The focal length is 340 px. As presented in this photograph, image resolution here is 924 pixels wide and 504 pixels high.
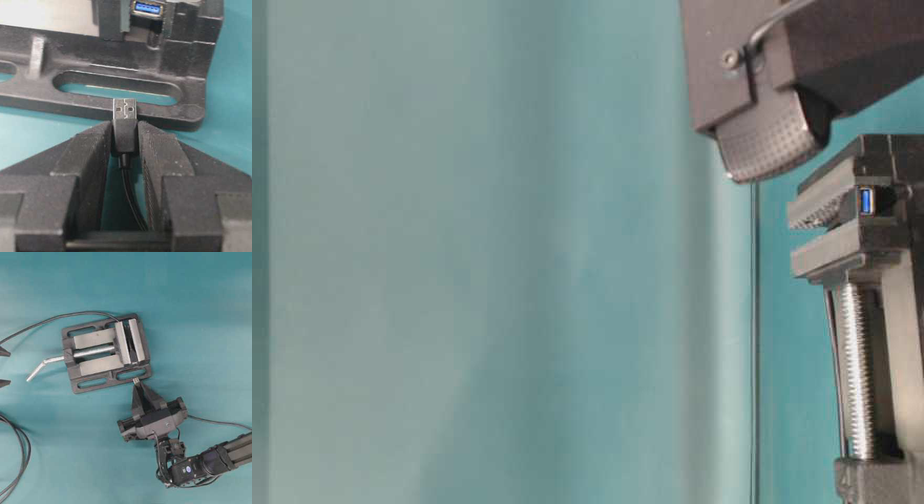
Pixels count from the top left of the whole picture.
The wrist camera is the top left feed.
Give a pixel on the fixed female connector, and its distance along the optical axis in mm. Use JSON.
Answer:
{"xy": [148, 8], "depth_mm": 174}

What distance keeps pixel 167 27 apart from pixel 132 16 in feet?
0.07

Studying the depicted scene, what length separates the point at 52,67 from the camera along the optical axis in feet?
0.67

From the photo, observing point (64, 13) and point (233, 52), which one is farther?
point (233, 52)

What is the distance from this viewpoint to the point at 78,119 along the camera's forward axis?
7.64 inches

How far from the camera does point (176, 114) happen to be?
0.19m

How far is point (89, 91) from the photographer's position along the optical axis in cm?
20.9

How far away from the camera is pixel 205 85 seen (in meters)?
0.20

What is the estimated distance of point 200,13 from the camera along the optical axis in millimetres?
176

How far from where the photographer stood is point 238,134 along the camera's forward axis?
0.19 m

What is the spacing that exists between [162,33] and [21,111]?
90mm

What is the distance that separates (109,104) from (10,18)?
3.06 inches

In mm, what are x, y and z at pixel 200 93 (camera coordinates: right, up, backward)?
(43, 19, -198)

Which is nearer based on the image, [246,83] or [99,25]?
[99,25]

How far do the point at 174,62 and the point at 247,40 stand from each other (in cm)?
8.9

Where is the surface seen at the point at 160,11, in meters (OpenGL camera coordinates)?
(0.018, 0.058, -0.174)

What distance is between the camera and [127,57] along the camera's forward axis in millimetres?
202

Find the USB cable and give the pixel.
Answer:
(124,119)
